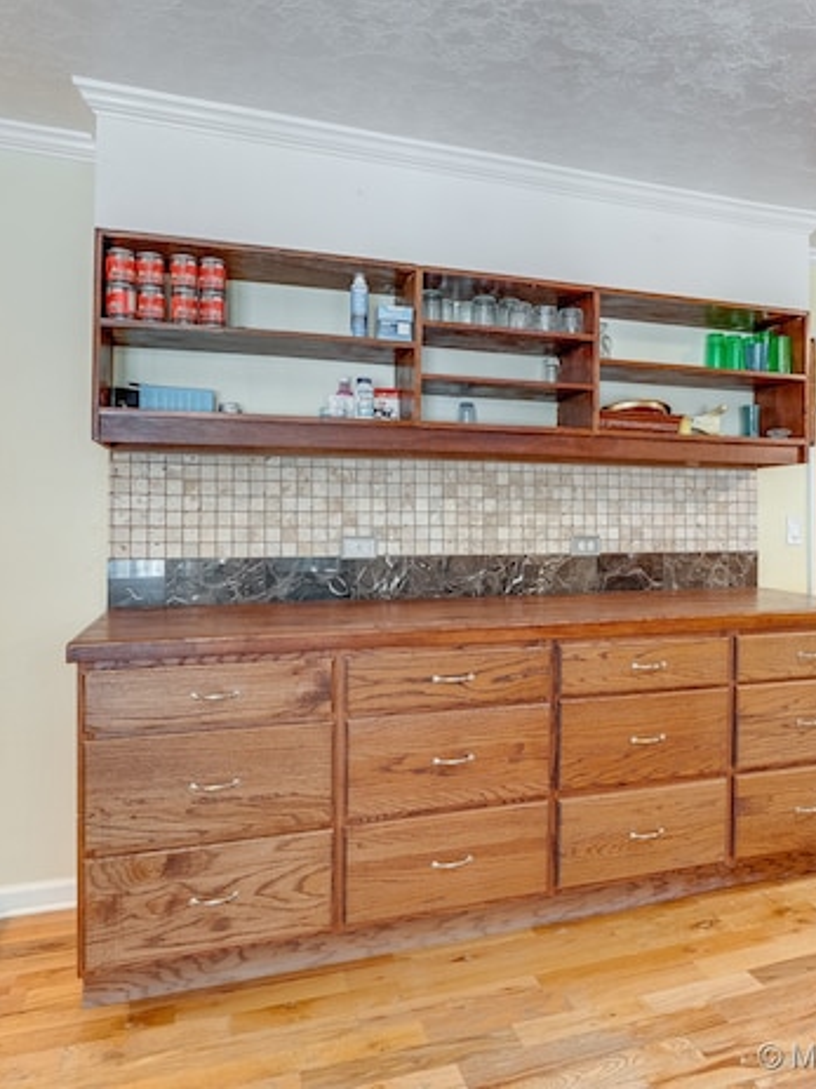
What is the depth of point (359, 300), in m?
2.451
